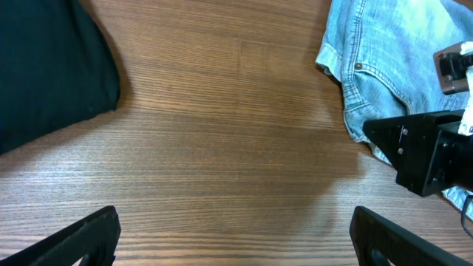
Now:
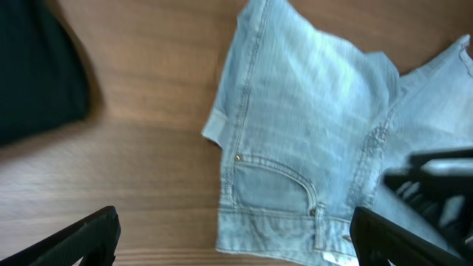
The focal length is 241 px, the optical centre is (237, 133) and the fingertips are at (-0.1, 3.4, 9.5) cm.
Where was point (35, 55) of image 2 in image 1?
[71, 48]
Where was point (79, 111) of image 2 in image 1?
[111, 100]
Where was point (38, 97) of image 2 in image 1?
[76, 87]
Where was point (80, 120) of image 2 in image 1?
[113, 110]
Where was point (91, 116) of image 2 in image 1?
[122, 106]
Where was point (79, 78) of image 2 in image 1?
[111, 69]
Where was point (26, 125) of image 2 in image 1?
[66, 113]
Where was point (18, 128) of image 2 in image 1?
[59, 116]
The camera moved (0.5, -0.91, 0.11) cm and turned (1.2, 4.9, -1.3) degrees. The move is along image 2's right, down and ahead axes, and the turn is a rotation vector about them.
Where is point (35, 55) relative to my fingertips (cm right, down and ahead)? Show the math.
Match in image 1: (71, 48)
Lens distortion: small
With the camera's turn undone = (71, 48) rotated by (-1.2, -4.9, 1.3) degrees = (42, 44)
Parallax in y = 44 - 55 = -11 px
Pixels from centre = 44 - 133 = -89 px
Depth = (focal length · move down - pixels from centre · move ahead) / parallax = (241 · (-0.91) - (-89) · 0.11) / (-11) = (-219.31 - (-9.79)) / (-11) = -209.52 / (-11) = 19.0 cm
Right of the camera ≈ -16.2 cm
Down from the camera ≈ -6.3 cm
Offset = (right, down, depth) - fingertips = (-16.2, -6.3, 19.0) - (-0.1, 3.4, 9.5) = (-16.1, -9.7, 9.5) cm
Would closing now pinch that exact spot? no
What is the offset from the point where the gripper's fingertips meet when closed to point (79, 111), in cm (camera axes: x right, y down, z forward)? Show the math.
Match in image 1: (111, 100)
Lens distortion: small
With the camera's turn undone = (111, 100) rotated by (-1.2, -4.9, 1.3) degrees = (85, 100)
Parallax in y = 100 - 111 = -11 px
Pixels from centre = 100 - 133 = -33 px
Depth = (focal length · move down - pixels from centre · move ahead) / parallax = (241 · (-0.91) - (-33) · 0.11) / (-11) = (-219.31 - (-3.63)) / (-11) = -215.68 / (-11) = 19.6 cm
Right of the camera ≈ -13.1 cm
Down from the camera ≈ -1.8 cm
Offset = (right, down, depth) - fingertips = (-13.1, -1.8, 19.6) - (-0.1, 3.4, 9.5) = (-13.0, -5.2, 10.1) cm
Would closing now pinch that exact spot? no
